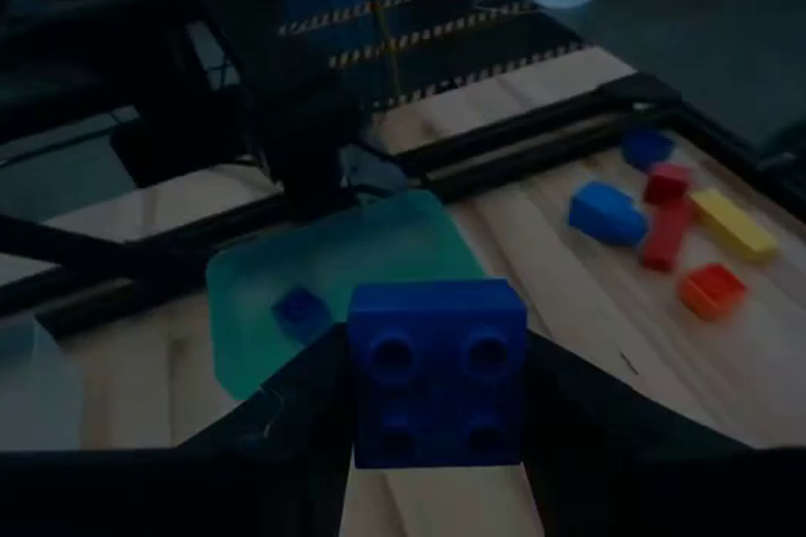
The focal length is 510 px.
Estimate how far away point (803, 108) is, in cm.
178.5
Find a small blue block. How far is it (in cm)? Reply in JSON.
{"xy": [648, 147], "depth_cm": 47.4}
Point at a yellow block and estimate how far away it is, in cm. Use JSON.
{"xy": [741, 234], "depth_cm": 39.7}
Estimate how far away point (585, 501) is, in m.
0.070
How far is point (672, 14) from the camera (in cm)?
235.8
